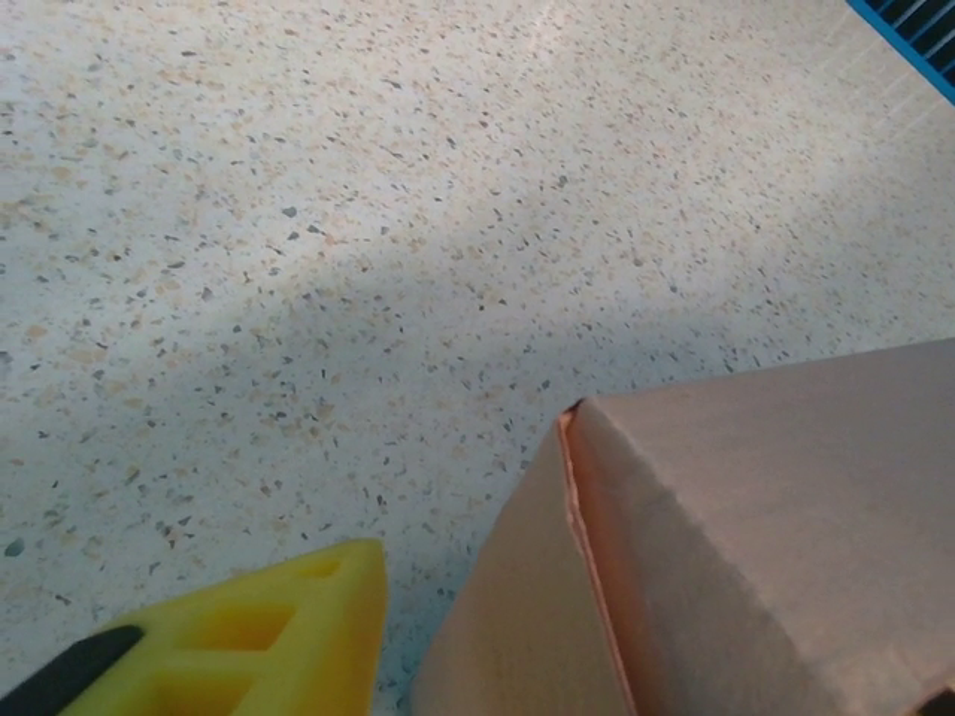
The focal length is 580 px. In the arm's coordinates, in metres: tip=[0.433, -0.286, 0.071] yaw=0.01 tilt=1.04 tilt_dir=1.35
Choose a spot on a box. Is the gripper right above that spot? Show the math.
Box: pixel (727, 545)
Where the gripper would land: (485, 570)
Gap right in the picture ~ 0.006 m
Gap up in the picture ~ -0.005 m (as if seen from straight overhead; perspective puts the point's pixel above the landing spot)
Picture right, in the arm's axes = (cos(yaw), sin(yaw)) = (cos(0.01), sin(0.01)) = (1.000, 0.010)
Picture up, in the arm's axes = (-sin(yaw), cos(yaw)) = (-0.010, 1.000)
Move = gap right * picture right + gap up * picture up = 0.006 * (1.000, 0.010) + (-0.005) * (-0.010, 1.000) = (0.006, -0.005) m
Goal = tip + move = (0.433, -0.286) + (0.006, -0.005) = (0.439, -0.291) m
Distance to move = sqrt(0.006**2 + (-0.005)**2) = 0.008 m
Lined up (within 0.02 m)? 0.008 < 0.02, so yes
